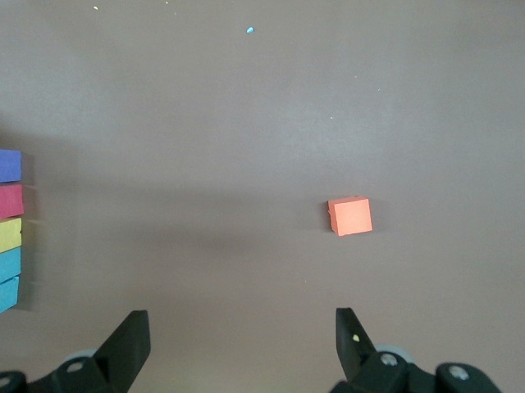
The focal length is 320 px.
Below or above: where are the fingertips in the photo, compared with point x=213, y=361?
In the photo, the fingertips are above point x=213, y=361.
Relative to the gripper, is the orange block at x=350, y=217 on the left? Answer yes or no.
no
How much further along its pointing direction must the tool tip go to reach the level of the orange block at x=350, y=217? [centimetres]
I'd say 39.9 centimetres.
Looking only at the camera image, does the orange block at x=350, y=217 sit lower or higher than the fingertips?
In the camera image, the orange block at x=350, y=217 appears higher than the fingertips.
